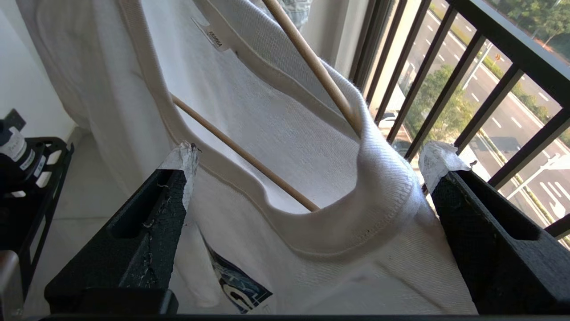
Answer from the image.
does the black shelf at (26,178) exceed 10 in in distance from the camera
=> yep
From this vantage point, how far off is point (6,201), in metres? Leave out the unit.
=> 0.398
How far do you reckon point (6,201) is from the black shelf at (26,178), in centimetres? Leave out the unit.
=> 3.8
